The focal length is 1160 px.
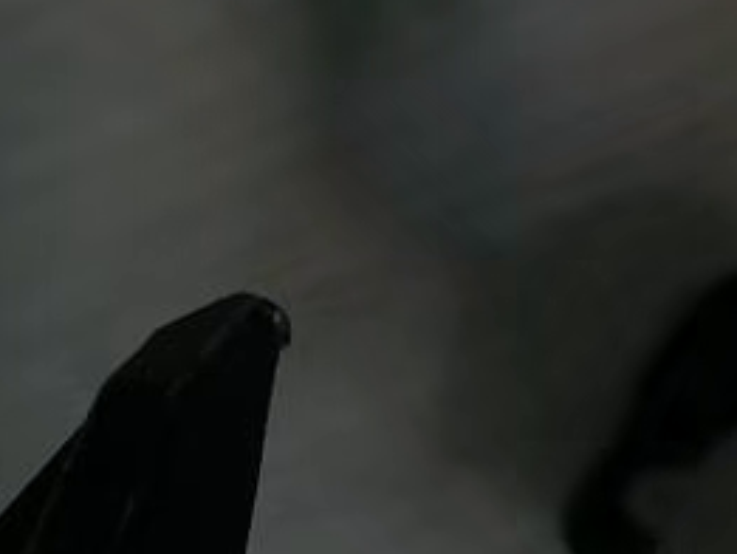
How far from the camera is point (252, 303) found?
0.113m

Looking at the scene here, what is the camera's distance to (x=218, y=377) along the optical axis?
0.319ft

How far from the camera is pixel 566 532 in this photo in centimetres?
59.6

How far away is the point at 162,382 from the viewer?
0.294 feet

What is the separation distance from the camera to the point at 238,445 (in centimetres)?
10.2

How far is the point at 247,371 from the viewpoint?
0.106 meters
